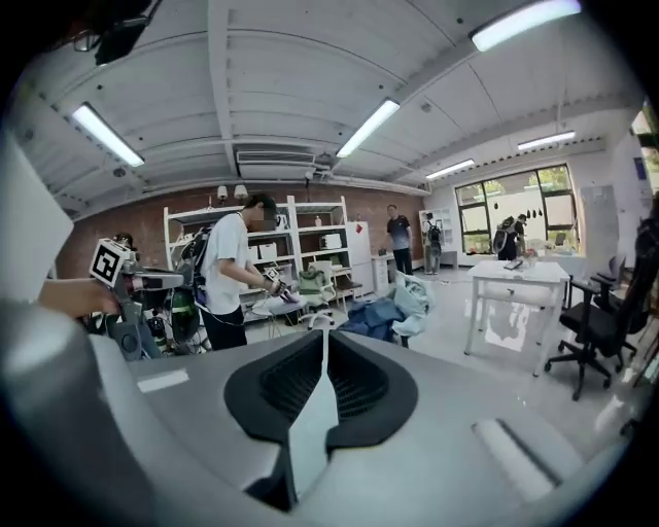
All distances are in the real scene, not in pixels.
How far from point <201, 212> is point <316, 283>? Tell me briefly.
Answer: The distance separating point <316, 283> and point <201, 212> is roughly 2.05 meters.
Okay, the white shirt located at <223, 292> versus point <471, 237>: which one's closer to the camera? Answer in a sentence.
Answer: Looking at the white shirt located at <223, 292> and point <471, 237>, what sits nearer the lens is the white shirt located at <223, 292>.
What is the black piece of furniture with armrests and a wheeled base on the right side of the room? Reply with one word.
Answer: Chair
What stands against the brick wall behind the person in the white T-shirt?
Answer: White shelving units
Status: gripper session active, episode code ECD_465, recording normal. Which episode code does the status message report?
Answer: ECD_465
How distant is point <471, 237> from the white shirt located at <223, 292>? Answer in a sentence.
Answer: The distance from the white shirt located at <223, 292> to point <471, 237> is 6.34 meters.
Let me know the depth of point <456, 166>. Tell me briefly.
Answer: The camera depth at point <456, 166> is 2.51 meters.
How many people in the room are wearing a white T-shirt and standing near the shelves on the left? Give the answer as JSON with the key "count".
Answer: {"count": 1}
